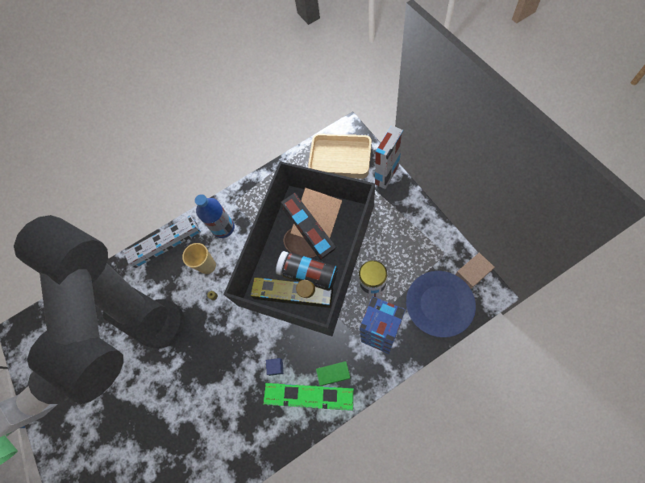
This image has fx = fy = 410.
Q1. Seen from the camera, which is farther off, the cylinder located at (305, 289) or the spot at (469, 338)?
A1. spot at (469, 338)

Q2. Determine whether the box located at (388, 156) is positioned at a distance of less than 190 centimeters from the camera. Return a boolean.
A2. True

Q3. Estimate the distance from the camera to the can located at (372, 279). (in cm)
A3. 93.9

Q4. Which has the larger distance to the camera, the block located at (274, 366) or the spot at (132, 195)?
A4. spot at (132, 195)

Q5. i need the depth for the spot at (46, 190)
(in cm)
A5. 209.1

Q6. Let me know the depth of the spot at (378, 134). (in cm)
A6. 200.5

